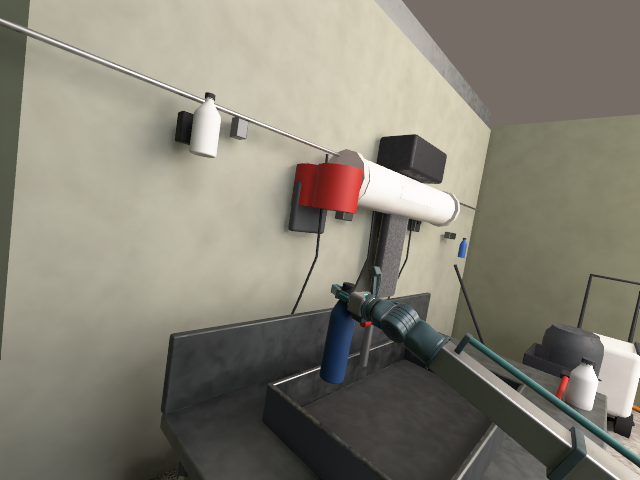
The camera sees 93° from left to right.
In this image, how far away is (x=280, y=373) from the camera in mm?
1246

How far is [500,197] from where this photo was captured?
432.2 cm

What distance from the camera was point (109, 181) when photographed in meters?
1.286

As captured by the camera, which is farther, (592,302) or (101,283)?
(592,302)

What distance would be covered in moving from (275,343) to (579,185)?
4.334 meters

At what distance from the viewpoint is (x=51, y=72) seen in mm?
1109

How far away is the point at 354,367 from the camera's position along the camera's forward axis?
1.268m

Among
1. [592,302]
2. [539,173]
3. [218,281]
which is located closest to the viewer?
[218,281]

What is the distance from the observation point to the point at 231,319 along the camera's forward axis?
1826 mm

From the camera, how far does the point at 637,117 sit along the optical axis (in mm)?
3426

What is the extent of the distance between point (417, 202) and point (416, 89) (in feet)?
3.811

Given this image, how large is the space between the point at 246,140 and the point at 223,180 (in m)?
0.265

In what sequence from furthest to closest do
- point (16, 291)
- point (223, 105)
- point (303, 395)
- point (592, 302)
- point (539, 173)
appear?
point (539, 173) > point (592, 302) > point (223, 105) > point (16, 291) > point (303, 395)

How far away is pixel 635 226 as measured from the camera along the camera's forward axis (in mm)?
3390

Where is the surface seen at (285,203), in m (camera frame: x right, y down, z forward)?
(-0.223, -0.236, 1.974)

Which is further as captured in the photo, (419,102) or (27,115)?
(419,102)

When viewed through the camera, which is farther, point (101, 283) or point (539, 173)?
point (539, 173)

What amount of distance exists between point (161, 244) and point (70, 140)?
1.769 ft

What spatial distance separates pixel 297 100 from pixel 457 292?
3.826 m

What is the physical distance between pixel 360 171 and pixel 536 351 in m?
2.549

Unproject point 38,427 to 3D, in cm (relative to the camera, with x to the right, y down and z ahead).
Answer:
(-115.2, 76.7, 125.1)

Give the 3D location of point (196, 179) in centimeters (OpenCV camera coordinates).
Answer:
(-62.3, -30.5, 154.3)

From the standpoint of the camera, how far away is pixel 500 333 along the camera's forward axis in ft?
13.882
